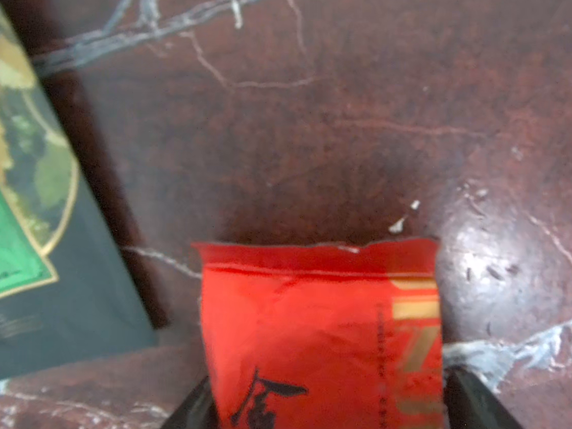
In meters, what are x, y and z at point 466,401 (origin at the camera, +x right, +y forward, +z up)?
(0.044, 0.080, -0.042)

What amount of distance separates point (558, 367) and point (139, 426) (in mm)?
121

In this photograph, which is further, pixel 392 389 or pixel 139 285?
pixel 139 285

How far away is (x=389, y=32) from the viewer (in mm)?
69

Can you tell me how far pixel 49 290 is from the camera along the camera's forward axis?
99mm

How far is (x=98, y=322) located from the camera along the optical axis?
0.10 metres

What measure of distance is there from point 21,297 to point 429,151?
4.28 inches

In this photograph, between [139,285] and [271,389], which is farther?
[139,285]

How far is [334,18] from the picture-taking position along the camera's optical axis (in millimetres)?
71

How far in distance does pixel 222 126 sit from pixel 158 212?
0.03 meters

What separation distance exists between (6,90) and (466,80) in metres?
0.10

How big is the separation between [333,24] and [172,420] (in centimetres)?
8.7

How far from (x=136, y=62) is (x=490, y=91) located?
79 millimetres

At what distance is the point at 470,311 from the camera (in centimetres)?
8.6

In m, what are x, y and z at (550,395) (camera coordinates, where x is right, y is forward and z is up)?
(0.075, 0.090, -0.048)

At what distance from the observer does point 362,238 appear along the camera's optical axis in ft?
0.28

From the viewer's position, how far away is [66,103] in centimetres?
8.6

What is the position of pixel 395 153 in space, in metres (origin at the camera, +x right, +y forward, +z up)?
(0.026, 0.077, 0.013)

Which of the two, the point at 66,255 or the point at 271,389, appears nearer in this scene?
the point at 271,389

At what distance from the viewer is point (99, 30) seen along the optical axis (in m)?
0.08

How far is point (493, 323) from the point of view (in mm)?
86
